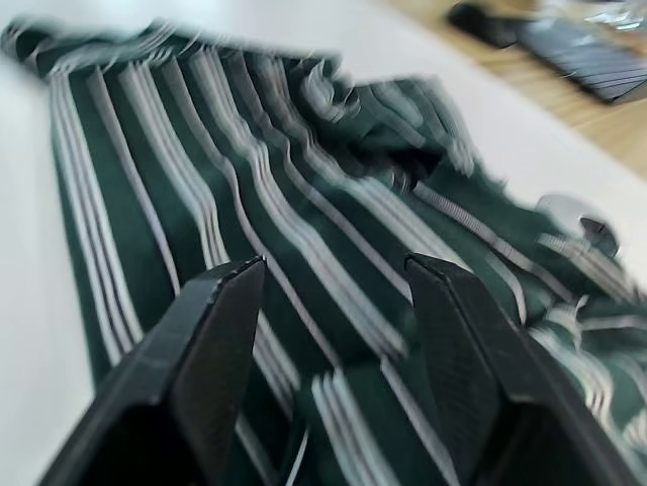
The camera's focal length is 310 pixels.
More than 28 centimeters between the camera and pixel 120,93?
no
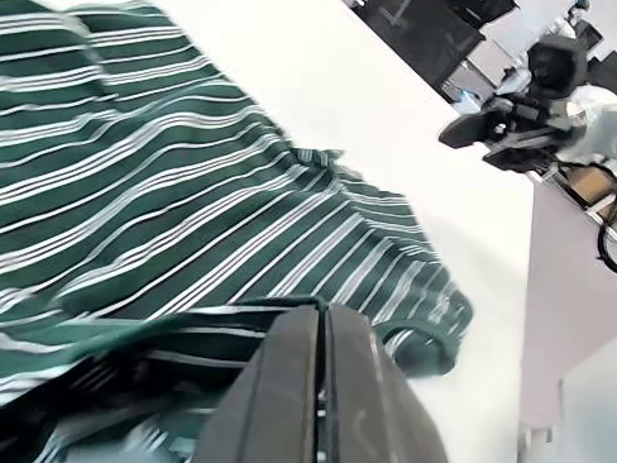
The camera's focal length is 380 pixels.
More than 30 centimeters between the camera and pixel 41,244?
no
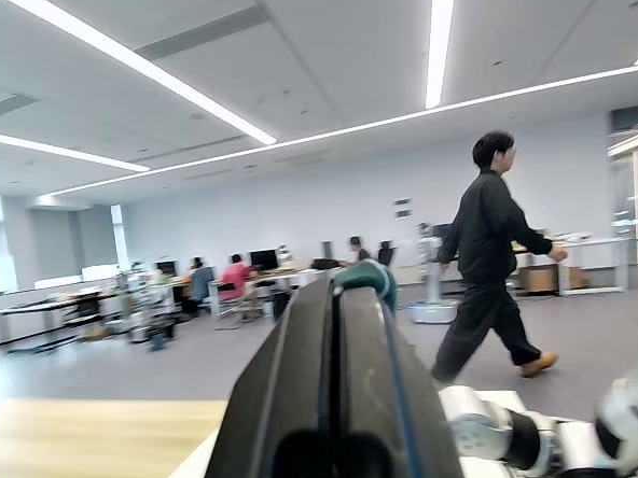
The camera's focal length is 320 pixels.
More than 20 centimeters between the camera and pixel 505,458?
yes
